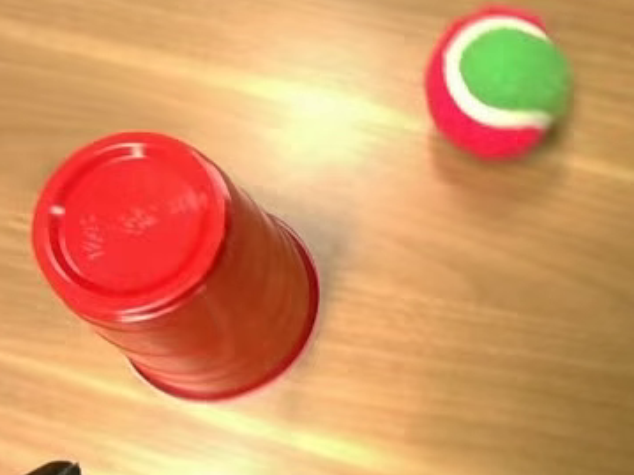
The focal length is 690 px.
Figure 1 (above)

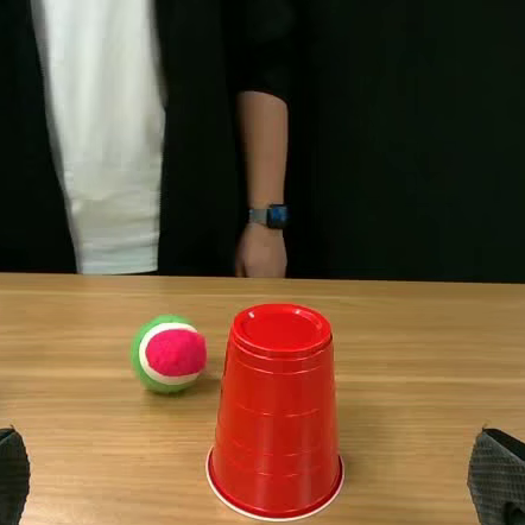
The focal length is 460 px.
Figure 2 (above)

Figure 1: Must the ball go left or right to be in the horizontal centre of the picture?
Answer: Left
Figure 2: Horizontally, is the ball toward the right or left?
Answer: Left
